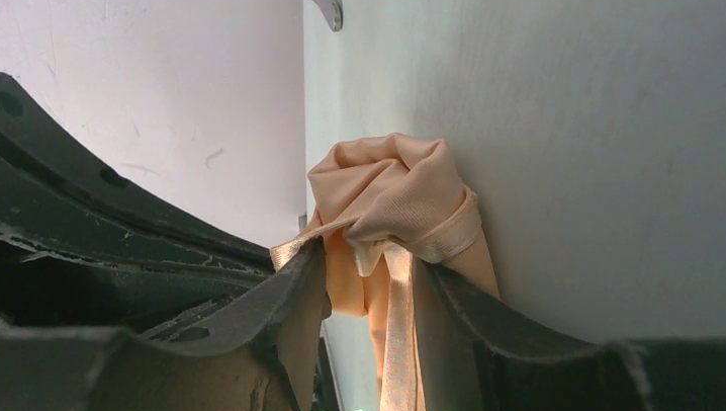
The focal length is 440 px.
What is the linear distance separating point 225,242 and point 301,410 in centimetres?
6.6

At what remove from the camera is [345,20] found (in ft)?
0.824

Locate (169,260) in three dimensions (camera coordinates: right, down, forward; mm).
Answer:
(-56, 16, 128)

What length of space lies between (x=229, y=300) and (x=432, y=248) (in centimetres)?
6.6

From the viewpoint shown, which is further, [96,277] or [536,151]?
[96,277]

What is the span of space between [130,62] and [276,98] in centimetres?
17.0

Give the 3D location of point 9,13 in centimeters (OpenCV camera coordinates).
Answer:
(-36.0, -19.6, 44.4)

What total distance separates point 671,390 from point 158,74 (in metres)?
0.577

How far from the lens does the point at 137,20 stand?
1.560 ft

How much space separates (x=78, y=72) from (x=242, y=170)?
22.2 cm

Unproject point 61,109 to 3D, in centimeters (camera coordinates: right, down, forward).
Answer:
(-35.4, -11.2, 51.2)

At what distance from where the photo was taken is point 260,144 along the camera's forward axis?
1.971 feet

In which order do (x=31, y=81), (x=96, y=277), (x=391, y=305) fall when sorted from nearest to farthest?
(x=96, y=277) < (x=391, y=305) < (x=31, y=81)

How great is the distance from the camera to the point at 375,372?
0.894ft

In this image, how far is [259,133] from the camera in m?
0.591

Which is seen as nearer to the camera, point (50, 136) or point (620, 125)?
point (620, 125)

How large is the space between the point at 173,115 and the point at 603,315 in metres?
0.565

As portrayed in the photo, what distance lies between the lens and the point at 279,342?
2.93 inches

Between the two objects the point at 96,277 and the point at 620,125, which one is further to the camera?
the point at 96,277

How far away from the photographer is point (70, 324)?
0.126 m

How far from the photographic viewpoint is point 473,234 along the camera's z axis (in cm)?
11.3

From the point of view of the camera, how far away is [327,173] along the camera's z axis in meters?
0.150

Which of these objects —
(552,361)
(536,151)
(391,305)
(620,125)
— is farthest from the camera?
(391,305)
